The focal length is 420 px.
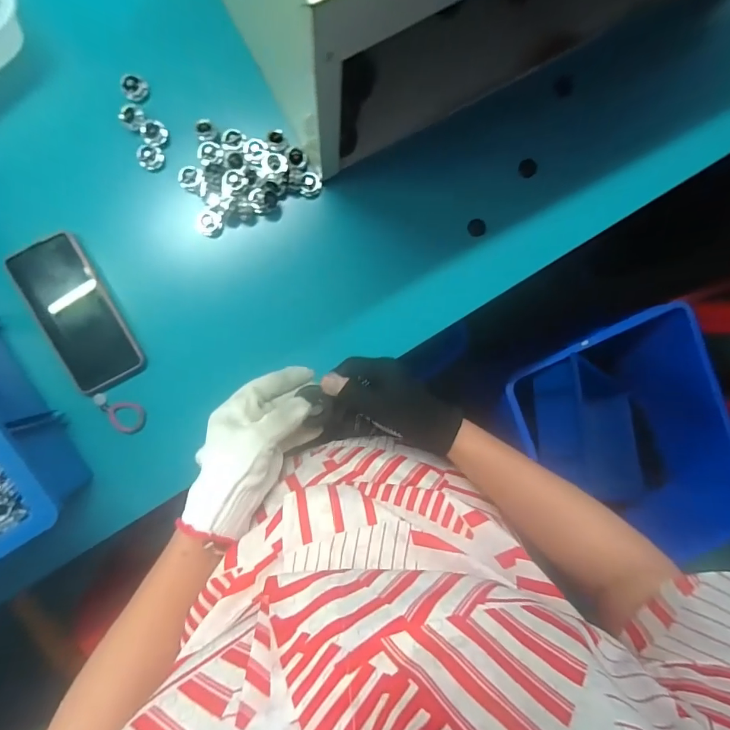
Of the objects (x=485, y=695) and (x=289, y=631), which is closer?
(x=485, y=695)

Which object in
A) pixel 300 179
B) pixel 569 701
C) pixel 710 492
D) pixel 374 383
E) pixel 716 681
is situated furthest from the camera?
pixel 710 492

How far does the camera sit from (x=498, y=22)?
0.528m

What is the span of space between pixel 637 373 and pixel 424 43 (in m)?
1.135

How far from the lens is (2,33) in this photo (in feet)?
1.510

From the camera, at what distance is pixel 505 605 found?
23.0 centimetres

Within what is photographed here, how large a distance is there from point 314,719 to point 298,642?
0.039m

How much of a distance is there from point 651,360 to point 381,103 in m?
1.082

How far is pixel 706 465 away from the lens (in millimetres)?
1168

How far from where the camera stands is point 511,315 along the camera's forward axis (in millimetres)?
2271

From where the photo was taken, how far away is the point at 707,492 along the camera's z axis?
1.208 m

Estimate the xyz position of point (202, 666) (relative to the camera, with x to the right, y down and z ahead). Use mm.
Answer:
(-86, 159, 223)

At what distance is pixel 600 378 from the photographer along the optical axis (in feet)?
3.804

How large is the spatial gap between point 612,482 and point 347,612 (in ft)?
4.078

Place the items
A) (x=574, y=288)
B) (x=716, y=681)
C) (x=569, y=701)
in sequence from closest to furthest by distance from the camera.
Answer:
(x=569, y=701), (x=716, y=681), (x=574, y=288)

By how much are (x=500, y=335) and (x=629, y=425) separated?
1083 millimetres

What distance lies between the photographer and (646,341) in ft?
3.822

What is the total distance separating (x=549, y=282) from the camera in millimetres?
2054

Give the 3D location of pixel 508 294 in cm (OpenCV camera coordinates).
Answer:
(75.3, -36.9, 222.1)

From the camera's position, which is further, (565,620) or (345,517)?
(345,517)

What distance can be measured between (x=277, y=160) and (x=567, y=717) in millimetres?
532

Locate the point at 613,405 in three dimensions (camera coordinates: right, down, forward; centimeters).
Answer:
(71.4, 11.5, 121.2)

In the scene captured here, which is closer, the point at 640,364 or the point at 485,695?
the point at 485,695
